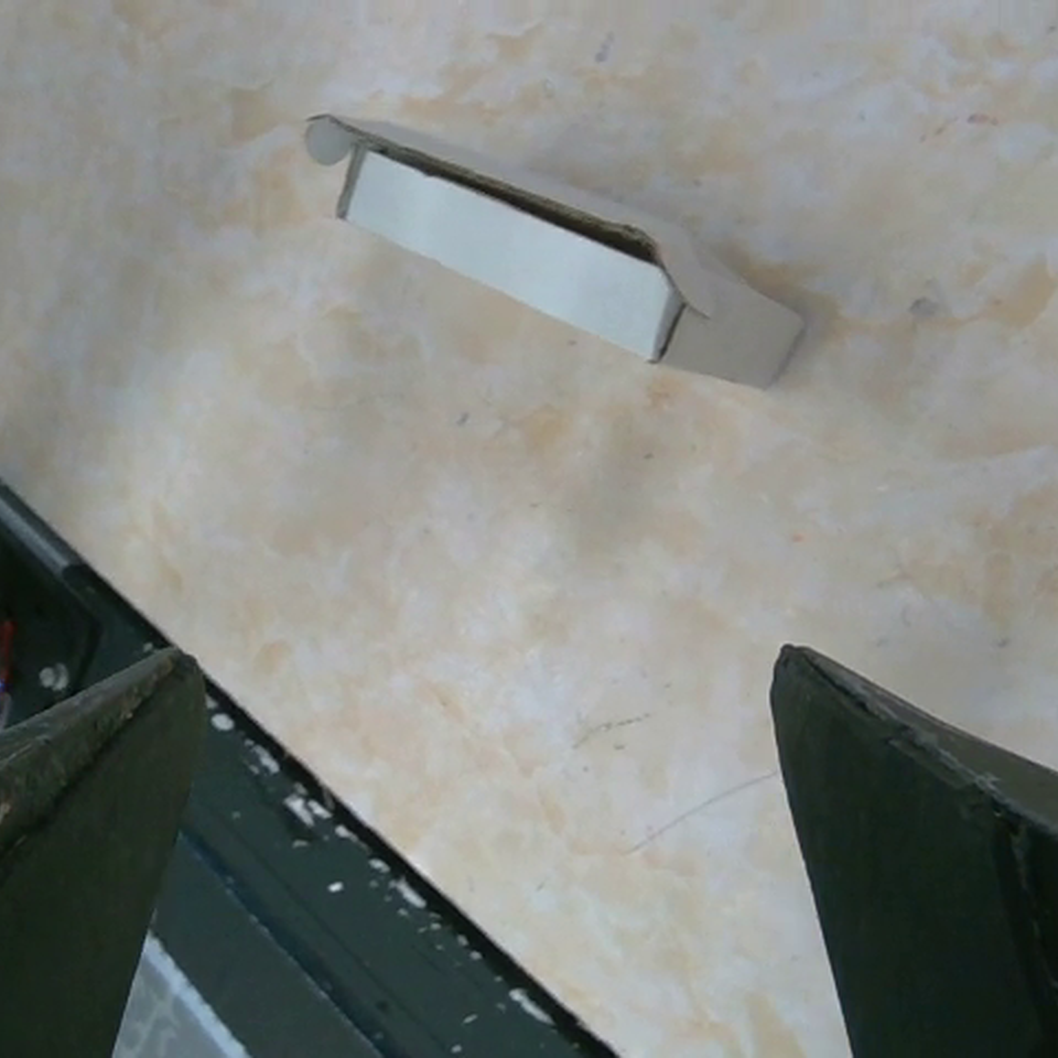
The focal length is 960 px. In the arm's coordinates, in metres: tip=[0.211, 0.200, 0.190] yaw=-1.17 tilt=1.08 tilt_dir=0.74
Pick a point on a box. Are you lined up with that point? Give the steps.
Box: pixel (554, 243)
Spot straight below the gripper: (795, 657)
Gap right in the picture ≈ -0.037 m
Gap up in the picture ≈ 0.111 m
Picture right, in the arm's axes = (cos(yaw), sin(yaw)) = (cos(-1.17), sin(-1.17)) = (0.390, -0.921)
Picture up, in the arm's axes = (-sin(yaw), cos(yaw)) = (0.921, 0.390)
Move = gap right × picture right + gap up × picture up = -0.037 × (0.390, -0.921) + 0.111 × (0.921, 0.390) = (0.088, 0.077) m
Target = tip + move = (0.211, 0.200) + (0.088, 0.077) = (0.299, 0.277) m
Distance to move = √(0.088² + 0.077²) = 0.117 m
Lined up (within 0.02 m)? 0.117 ≥ 0.02, so no
